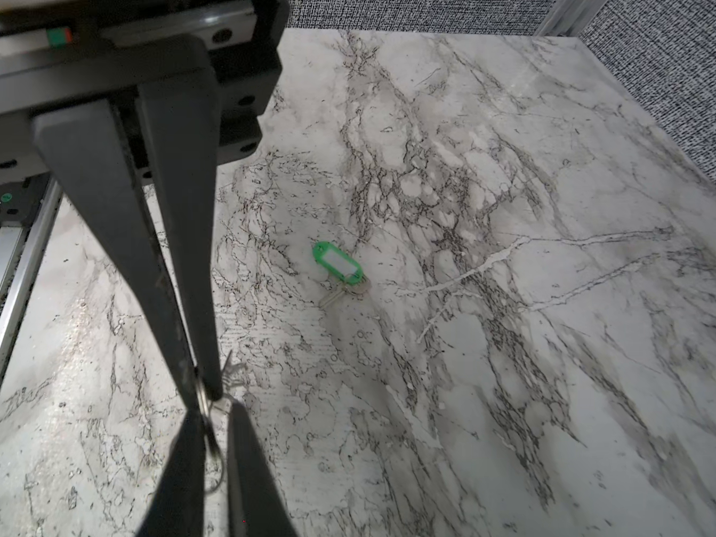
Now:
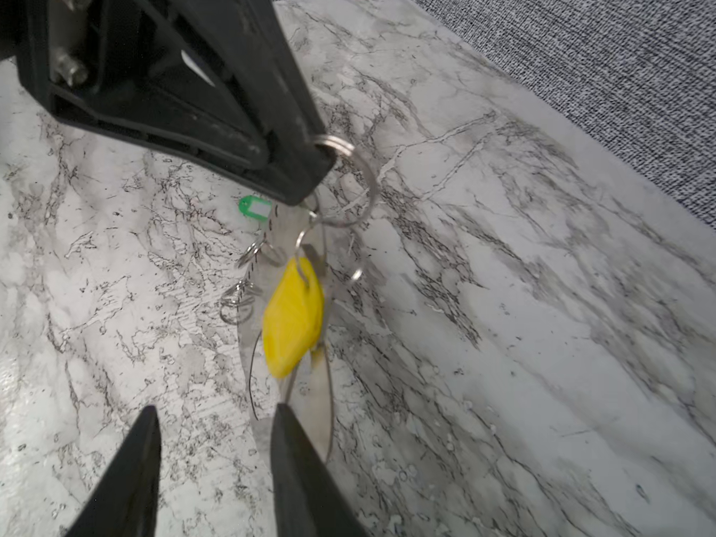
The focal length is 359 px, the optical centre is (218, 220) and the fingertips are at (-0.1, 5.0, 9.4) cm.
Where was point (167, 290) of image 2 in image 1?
[219, 311]
